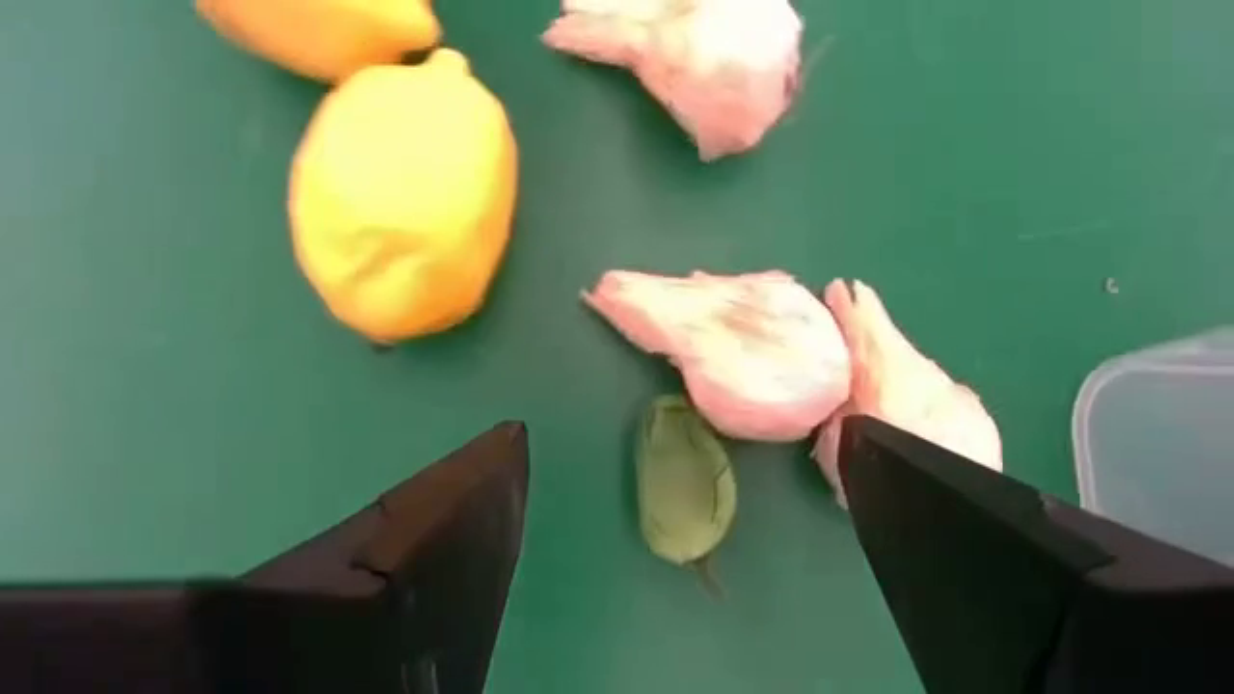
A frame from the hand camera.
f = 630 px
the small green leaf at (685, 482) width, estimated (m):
0.028
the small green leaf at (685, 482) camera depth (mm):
170
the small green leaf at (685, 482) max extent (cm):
4.4
